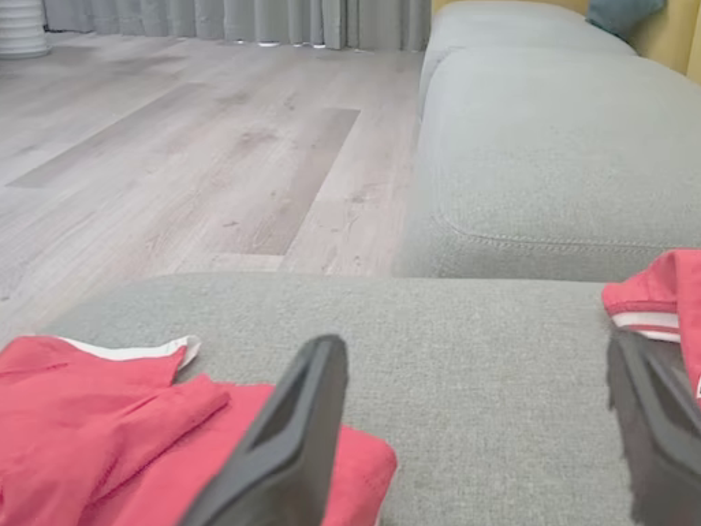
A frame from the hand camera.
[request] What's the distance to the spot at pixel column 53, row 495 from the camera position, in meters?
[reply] 0.240 meters
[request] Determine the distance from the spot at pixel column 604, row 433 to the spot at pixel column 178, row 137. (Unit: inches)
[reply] 77.7 inches
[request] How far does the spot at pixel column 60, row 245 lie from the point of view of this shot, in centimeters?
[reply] 143.5 centimeters
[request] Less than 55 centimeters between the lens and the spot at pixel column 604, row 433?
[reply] yes
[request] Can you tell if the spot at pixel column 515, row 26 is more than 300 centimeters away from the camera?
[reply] no
